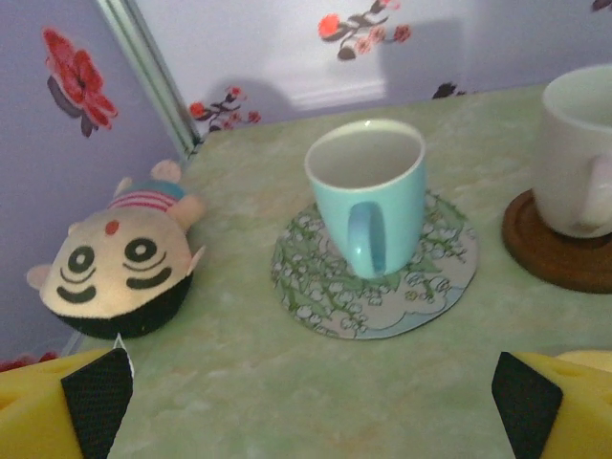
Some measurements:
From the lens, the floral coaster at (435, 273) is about thirty centimetres away.
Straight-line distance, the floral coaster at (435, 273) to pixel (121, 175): forty-one centimetres.
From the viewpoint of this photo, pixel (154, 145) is fifty-six centimetres away.
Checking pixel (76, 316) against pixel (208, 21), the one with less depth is pixel (76, 316).
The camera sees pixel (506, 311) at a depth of twenty-six centimetres.
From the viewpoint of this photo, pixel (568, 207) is twenty-five centimetres away.
